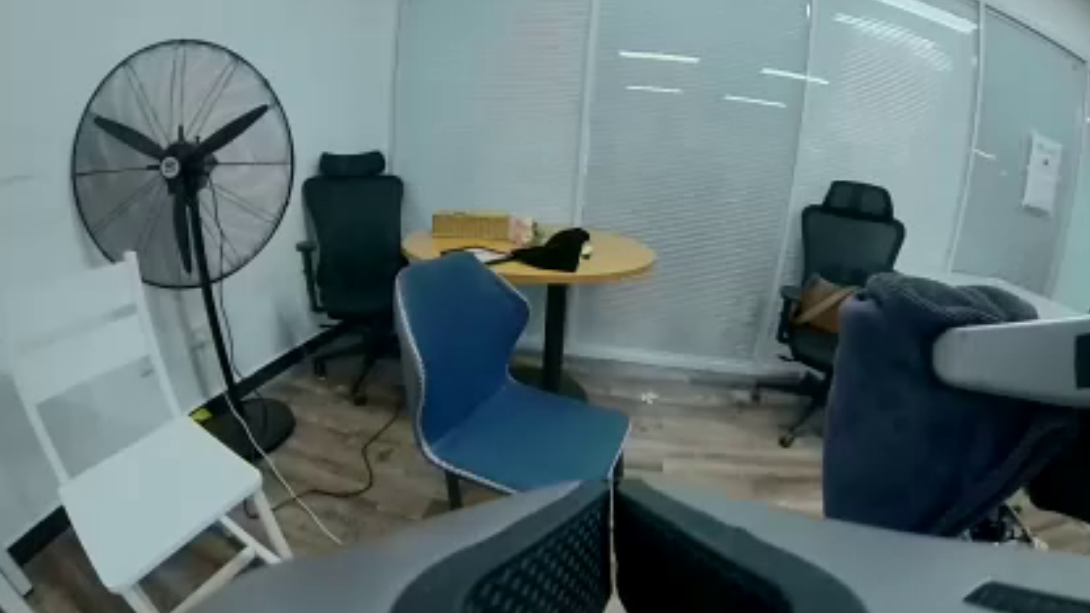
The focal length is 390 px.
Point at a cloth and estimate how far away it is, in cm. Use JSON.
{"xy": [918, 457], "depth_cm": 13.4}
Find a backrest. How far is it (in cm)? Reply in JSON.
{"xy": [462, 320], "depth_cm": 90.2}
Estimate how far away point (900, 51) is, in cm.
158.5
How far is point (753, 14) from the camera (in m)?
1.63
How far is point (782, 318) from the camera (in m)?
1.69
